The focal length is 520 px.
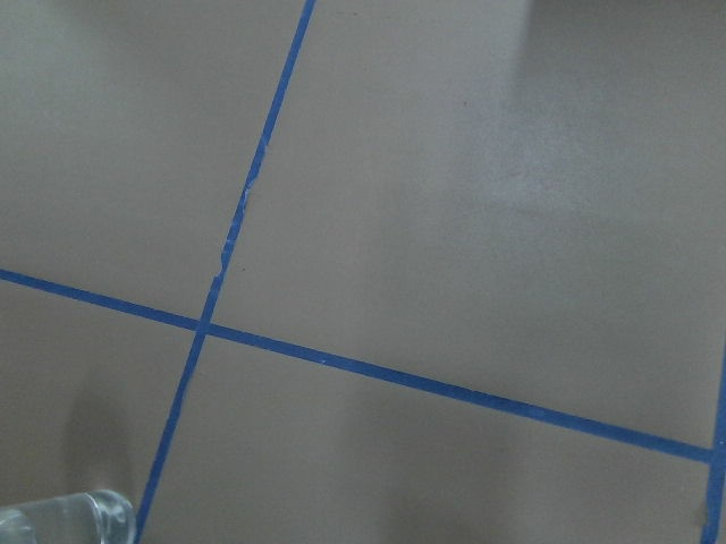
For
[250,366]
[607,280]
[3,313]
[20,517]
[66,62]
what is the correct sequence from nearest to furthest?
[20,517], [607,280], [250,366], [3,313], [66,62]

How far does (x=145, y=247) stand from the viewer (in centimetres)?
48.4

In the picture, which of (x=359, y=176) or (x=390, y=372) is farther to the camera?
(x=359, y=176)

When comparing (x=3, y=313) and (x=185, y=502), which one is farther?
(x=3, y=313)

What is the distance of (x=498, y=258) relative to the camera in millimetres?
419

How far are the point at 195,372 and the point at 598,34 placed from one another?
44.9 cm

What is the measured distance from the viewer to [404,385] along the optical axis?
16.11 inches

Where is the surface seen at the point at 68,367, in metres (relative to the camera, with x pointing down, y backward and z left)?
(0.087, -0.469, 0.265)

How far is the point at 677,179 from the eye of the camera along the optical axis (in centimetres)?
40.7

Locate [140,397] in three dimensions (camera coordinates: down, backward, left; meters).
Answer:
(0.109, -0.449, 0.192)

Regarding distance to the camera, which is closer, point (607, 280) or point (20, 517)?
point (20, 517)

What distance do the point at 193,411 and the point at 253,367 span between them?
0.205 feet

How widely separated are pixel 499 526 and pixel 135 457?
0.295 metres

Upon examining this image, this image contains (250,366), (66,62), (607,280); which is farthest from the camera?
(66,62)

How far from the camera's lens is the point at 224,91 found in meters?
0.510

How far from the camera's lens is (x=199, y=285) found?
1.523 ft

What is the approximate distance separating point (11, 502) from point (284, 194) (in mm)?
355

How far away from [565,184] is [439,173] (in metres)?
0.102

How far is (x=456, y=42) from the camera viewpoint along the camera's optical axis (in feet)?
1.555

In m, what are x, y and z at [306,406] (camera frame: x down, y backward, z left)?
(0.109, -0.420, 0.046)

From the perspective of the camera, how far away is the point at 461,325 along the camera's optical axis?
0.412 metres

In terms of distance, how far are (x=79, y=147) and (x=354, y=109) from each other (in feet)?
0.927

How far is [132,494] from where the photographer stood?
42.9 centimetres
